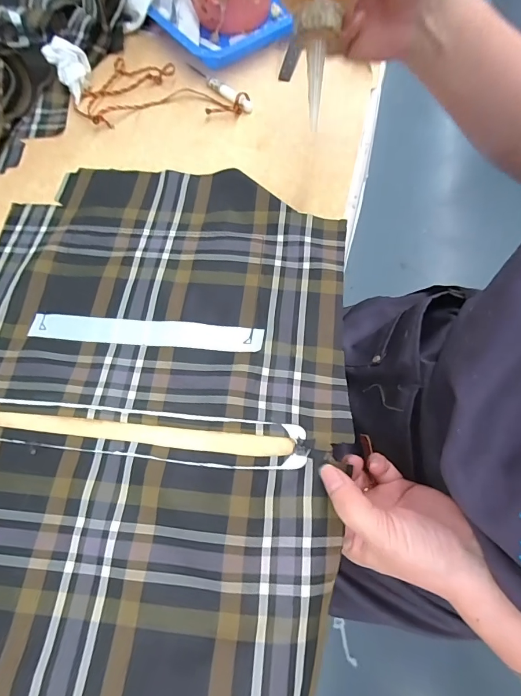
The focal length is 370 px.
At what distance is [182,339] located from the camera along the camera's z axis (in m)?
0.327

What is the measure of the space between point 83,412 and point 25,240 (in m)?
0.206

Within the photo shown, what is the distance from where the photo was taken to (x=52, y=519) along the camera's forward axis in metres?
0.277

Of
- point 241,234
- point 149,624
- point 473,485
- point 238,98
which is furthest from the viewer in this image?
point 238,98

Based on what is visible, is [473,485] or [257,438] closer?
[473,485]

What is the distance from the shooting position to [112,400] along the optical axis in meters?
0.311

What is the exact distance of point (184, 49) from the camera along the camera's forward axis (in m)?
0.474

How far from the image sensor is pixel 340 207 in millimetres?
383

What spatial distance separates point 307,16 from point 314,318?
0.208 metres

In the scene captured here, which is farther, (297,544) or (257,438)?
(257,438)

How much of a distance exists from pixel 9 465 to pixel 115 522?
10.0 centimetres

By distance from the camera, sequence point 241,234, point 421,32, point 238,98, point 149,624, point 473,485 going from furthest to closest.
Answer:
point 238,98 > point 241,234 > point 421,32 > point 149,624 > point 473,485

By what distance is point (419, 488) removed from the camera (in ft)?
0.936

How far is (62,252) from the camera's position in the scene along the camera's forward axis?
372 millimetres

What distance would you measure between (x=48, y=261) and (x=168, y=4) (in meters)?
0.412

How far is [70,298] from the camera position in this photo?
35.2cm

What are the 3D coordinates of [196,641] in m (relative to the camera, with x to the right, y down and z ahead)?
(-0.041, 0.188, 0.240)

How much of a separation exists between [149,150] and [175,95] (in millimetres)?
92

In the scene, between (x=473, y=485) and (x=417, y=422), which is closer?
(x=473, y=485)

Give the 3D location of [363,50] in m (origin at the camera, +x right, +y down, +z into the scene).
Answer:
(0.081, -0.234, 0.292)

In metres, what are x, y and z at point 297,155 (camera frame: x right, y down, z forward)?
(0.041, -0.215, 0.416)

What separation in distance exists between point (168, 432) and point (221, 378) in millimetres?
60

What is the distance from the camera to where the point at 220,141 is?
1.408 feet
